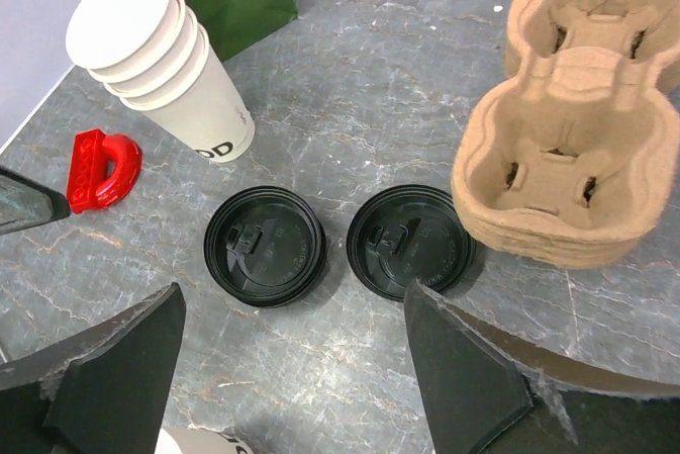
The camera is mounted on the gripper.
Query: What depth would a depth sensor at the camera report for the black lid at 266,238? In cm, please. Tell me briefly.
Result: Close to 35.0 cm.
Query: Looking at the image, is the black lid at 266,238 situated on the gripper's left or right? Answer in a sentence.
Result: I'm going with left.
